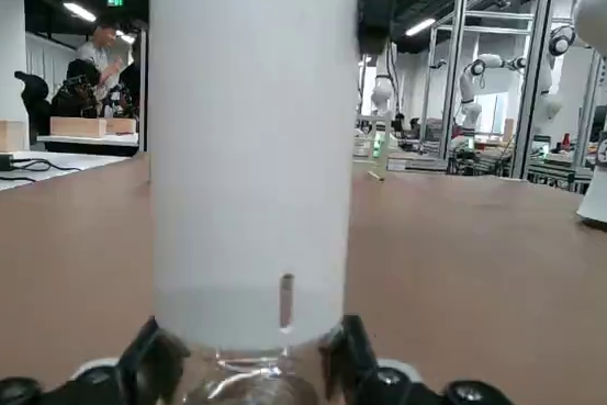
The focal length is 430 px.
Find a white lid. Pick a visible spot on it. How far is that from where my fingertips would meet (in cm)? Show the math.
Where the fingertips would meet: at (257, 331), depth ≈ 15.6 cm
White lid: at (253, 145), depth ≈ 10.6 cm
Ahead = object depth − fingertip depth = 10.6 − 15.6 = -5.0 cm
Right of the fingertips ≈ 0.2 cm
Down from the fingertips ≈ -6.3 cm
Distance = √(ahead² + right² + down²) = √((-5.0)² + 0.2² + (-6.3)²) = 8.0 cm
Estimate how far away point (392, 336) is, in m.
0.275
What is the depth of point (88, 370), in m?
0.104
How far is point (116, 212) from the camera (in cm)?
56.4
